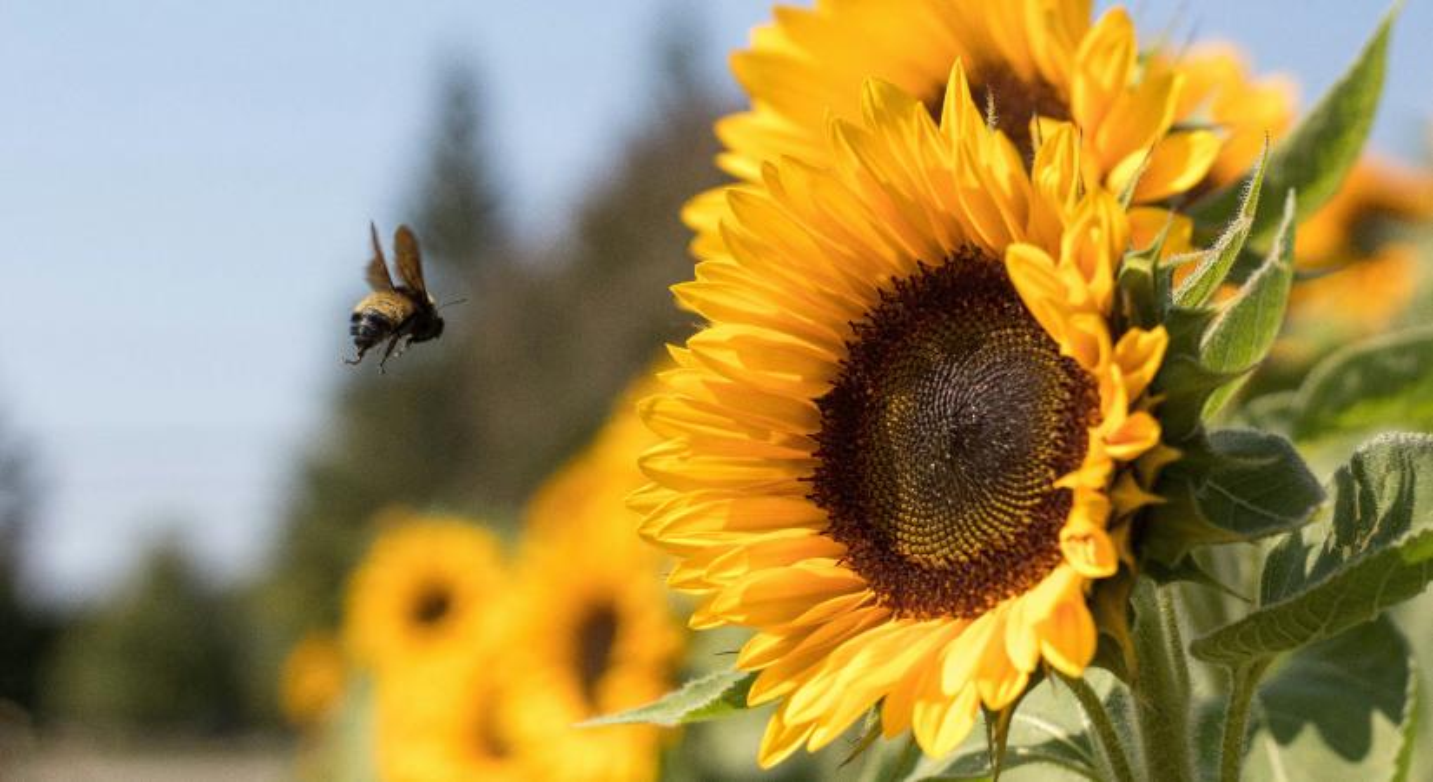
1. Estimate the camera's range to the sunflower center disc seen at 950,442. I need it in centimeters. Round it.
56 centimeters
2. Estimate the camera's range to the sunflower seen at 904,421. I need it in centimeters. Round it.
57 centimeters
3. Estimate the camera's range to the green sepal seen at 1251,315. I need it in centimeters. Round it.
50 centimeters
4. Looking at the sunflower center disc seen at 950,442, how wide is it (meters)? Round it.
0.08 meters
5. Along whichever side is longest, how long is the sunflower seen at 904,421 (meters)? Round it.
0.16 meters
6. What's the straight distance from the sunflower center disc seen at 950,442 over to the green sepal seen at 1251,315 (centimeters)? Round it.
8 centimeters
